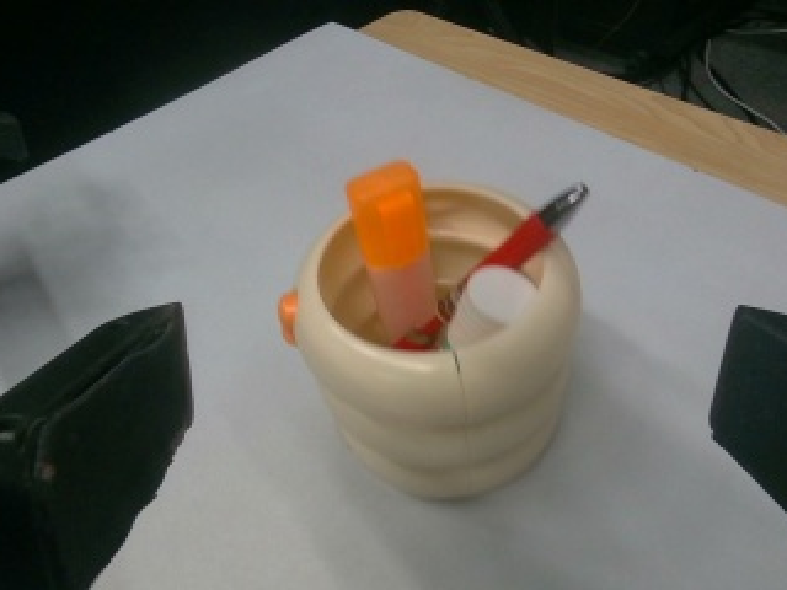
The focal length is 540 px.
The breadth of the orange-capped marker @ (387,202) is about three centimetres.
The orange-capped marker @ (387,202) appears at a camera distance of eighteen centimetres.
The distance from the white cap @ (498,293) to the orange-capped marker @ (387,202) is five centimetres.
